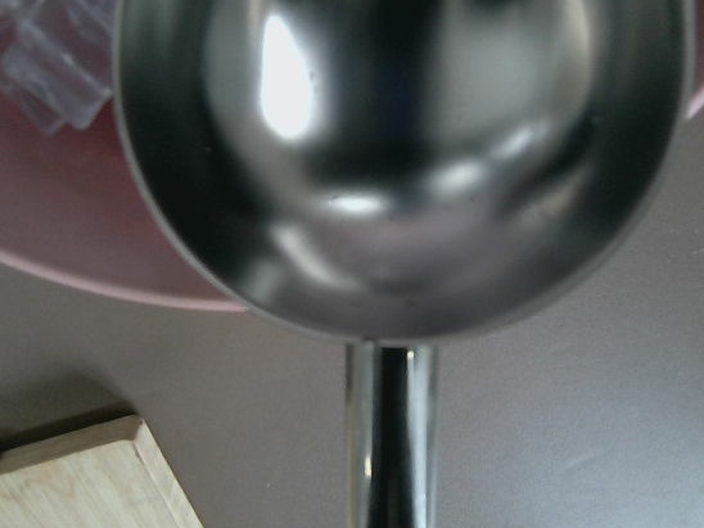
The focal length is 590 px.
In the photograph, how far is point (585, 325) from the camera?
0.801 feet

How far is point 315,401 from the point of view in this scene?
245 mm

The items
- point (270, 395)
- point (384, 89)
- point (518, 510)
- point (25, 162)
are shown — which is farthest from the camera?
point (518, 510)

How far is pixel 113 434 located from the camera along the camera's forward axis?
226mm

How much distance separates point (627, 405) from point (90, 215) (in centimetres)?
23.1

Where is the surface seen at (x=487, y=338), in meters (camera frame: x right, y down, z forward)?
(0.055, 0.030, 0.242)

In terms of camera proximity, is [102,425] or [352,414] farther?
[102,425]

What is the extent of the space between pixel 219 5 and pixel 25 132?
0.08m

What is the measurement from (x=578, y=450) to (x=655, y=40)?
0.21 metres

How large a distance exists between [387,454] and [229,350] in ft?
0.46

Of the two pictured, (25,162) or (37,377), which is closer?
(25,162)

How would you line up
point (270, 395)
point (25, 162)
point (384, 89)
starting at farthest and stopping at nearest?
point (270, 395)
point (25, 162)
point (384, 89)

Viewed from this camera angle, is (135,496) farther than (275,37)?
Yes

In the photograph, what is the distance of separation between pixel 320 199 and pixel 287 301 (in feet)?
0.06

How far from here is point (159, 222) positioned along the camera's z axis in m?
0.11

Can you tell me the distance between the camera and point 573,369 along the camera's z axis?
253 mm

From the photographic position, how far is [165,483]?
0.24m

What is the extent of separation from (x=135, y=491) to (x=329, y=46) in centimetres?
20.0

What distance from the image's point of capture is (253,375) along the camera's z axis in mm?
237

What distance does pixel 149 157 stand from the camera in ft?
0.36

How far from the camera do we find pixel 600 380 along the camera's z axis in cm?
25.7

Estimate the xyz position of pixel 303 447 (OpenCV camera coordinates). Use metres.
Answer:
(-0.021, 0.079, 0.254)

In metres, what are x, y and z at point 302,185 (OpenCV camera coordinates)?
(-0.009, -0.014, 0.107)
